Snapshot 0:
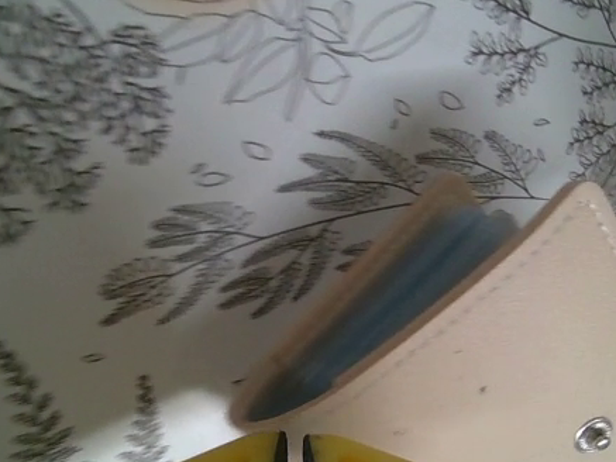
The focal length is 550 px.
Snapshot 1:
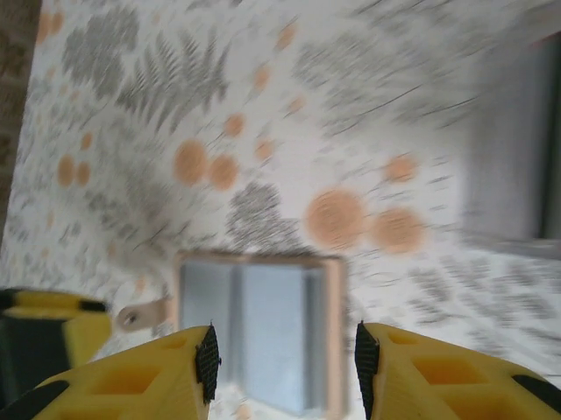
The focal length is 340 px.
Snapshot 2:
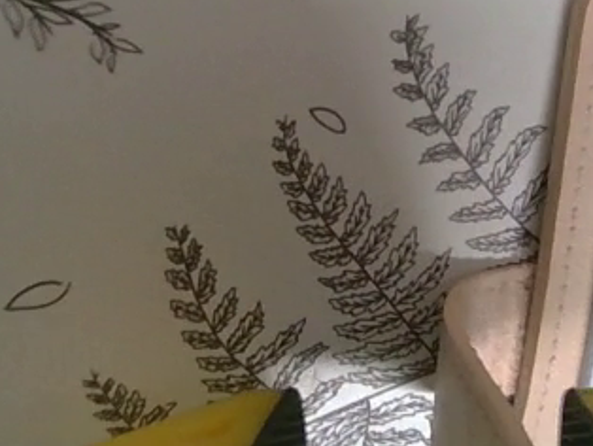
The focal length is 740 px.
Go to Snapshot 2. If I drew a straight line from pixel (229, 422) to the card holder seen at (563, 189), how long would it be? 5 cm
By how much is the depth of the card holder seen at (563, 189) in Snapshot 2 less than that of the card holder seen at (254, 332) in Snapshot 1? 16 cm
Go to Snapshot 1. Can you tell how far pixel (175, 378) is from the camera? 6 cm
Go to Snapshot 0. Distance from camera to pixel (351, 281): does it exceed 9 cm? yes
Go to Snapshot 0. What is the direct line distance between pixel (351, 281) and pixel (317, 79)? 4 cm
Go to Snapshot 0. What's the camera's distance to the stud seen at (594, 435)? 11 cm
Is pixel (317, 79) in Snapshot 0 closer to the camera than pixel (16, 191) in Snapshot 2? no
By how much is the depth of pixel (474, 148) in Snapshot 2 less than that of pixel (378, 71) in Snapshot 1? 12 cm
